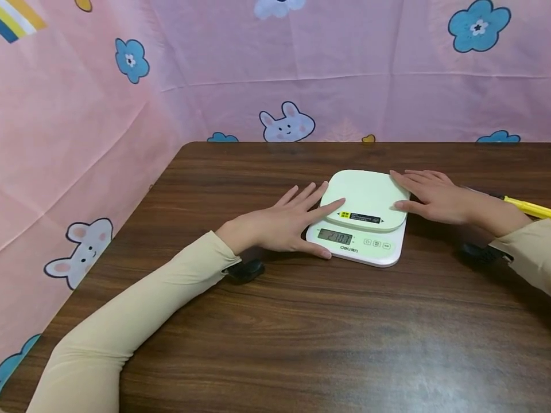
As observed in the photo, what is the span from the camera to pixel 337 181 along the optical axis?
1.622 ft

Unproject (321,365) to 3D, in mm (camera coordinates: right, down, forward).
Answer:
(55, 211, 326)

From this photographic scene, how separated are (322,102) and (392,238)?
34.4 centimetres

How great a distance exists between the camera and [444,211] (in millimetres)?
371

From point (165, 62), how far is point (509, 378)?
787 mm

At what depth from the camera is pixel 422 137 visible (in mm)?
585

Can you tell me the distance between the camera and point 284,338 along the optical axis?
1.162 ft

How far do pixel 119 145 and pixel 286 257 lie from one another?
0.369 metres

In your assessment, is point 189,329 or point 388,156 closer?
point 189,329

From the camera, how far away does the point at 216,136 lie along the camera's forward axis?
71.4 cm

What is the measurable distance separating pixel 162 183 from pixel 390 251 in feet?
1.625

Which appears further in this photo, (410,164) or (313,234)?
(410,164)

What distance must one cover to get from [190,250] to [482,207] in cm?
39.7

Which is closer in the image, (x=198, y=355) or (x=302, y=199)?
(x=198, y=355)

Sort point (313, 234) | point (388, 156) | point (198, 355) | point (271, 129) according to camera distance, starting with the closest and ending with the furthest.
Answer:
point (198, 355)
point (313, 234)
point (388, 156)
point (271, 129)

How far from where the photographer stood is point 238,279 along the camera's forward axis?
1.310 feet

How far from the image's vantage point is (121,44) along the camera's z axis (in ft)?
1.697

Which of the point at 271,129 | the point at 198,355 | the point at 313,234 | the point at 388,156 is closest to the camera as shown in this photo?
the point at 198,355

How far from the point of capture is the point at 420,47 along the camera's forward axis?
454mm

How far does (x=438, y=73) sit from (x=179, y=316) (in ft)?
2.052

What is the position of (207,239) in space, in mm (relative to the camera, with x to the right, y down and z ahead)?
(-88, 48, 373)

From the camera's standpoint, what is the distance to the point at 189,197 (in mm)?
583

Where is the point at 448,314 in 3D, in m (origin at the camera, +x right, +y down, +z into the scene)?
(0.225, 0.156, 0.340)
